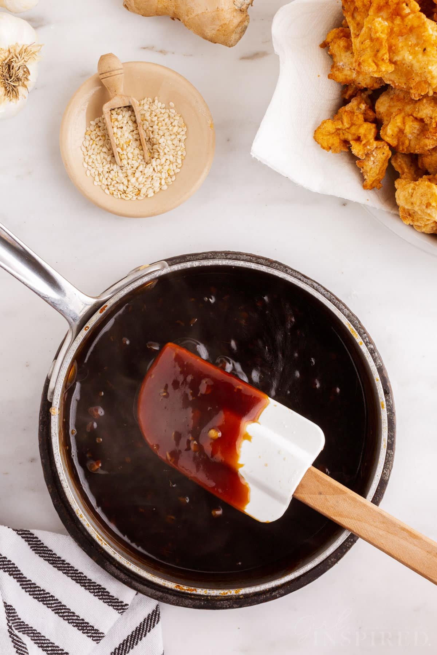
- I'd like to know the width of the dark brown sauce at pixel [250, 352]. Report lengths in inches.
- About 6.6 in
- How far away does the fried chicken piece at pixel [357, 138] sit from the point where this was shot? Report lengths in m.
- About 0.348 m
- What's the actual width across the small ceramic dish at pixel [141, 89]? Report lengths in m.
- About 0.087 m
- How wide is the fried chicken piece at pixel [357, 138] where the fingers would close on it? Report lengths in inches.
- About 1.0 in
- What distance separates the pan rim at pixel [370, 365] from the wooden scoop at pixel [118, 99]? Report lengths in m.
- About 0.197 m
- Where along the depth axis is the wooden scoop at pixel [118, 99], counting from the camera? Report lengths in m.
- About 0.368 m
